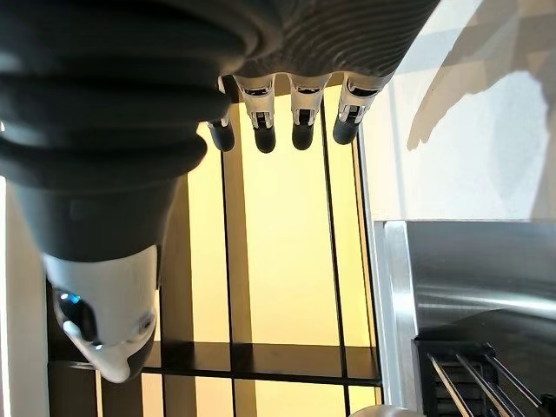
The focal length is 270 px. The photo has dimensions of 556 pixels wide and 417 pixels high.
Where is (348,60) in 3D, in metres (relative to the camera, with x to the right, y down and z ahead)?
(0.026, -0.048, 0.083)

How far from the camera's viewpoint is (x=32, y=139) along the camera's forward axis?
4.9cm

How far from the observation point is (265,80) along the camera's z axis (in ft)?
0.353

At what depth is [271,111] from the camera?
152mm

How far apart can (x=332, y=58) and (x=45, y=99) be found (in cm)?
7.2

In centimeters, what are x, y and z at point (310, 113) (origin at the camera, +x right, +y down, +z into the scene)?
(2.6, -5.9, 15.2)

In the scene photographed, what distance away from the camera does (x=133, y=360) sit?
8.0cm

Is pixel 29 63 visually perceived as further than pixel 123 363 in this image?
No

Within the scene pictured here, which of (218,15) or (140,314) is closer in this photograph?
(218,15)

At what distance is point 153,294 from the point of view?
0.076 metres

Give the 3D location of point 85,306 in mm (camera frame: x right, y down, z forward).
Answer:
(-41, 19, 64)

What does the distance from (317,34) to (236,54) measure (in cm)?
2.6

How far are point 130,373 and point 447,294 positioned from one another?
387mm

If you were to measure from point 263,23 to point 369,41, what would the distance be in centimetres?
3.3

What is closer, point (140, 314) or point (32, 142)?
point (32, 142)

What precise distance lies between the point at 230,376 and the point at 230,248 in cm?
28.2

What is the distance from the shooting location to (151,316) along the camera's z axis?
0.077 metres

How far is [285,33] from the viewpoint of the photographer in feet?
0.229

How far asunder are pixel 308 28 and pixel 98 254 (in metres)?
0.073

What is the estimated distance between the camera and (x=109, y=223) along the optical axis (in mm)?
55

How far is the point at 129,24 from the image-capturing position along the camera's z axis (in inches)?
1.73
